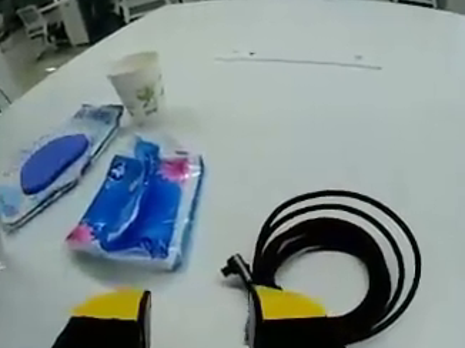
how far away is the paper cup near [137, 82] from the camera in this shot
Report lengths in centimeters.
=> 35.6
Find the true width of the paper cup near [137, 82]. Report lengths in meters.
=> 0.057
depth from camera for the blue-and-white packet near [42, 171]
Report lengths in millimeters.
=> 343
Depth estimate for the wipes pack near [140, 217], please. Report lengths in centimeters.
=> 24.5
